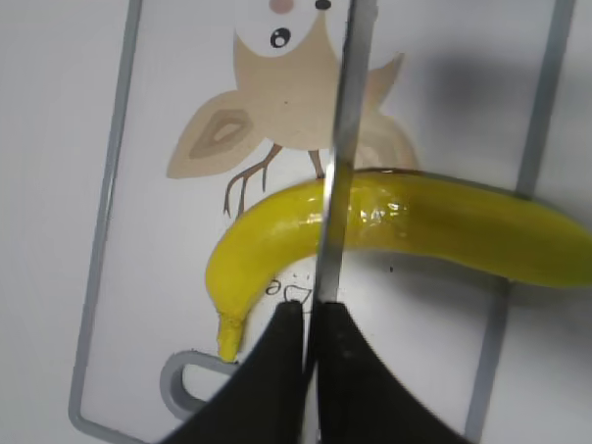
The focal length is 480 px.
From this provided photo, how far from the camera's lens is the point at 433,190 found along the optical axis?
0.210 metres

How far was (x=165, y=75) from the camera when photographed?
27.4cm

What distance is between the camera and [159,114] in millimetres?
276

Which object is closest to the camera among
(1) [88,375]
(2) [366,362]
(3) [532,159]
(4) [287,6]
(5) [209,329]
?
(2) [366,362]

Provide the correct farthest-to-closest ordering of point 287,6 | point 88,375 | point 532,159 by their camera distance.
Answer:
1. point 88,375
2. point 287,6
3. point 532,159

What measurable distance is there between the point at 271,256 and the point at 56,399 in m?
0.188

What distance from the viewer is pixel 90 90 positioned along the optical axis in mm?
292

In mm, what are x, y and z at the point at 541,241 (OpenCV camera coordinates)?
(100, 8, 198)

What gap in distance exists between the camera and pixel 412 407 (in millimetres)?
75

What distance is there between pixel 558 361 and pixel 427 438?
0.205m

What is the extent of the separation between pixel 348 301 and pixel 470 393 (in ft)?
0.242

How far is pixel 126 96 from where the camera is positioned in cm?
28.2

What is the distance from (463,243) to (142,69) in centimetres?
20.0

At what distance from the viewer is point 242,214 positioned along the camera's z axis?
9.60 inches

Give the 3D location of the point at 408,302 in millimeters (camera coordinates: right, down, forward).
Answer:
(57, 41, 247)

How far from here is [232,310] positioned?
0.252 metres

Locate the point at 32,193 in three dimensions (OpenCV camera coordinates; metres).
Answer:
(-0.166, -0.018, 0.308)

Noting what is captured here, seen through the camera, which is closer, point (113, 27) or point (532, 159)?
point (532, 159)

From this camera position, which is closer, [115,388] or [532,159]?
[532,159]

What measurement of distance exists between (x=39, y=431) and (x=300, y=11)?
1.000ft

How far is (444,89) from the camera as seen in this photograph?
23.5 cm

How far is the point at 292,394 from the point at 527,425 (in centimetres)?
20.6

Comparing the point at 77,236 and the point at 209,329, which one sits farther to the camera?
the point at 77,236
